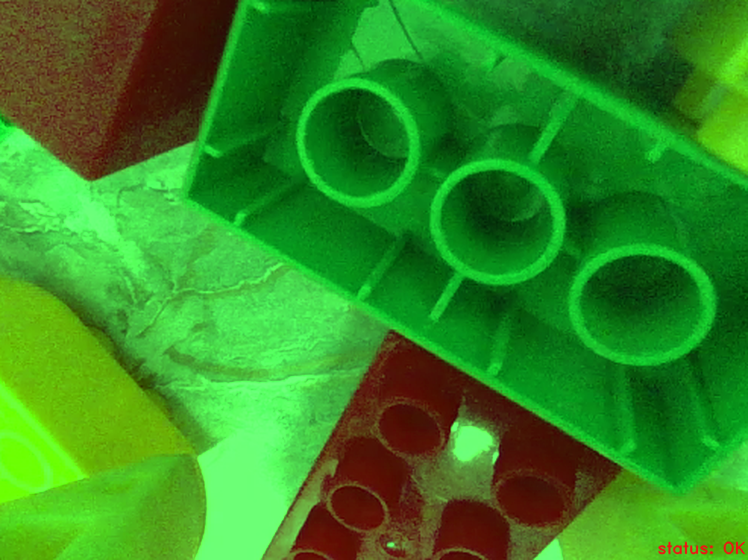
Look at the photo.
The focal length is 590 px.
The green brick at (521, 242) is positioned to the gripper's right.
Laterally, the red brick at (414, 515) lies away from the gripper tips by 5 mm right.
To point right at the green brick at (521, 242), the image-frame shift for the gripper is up.
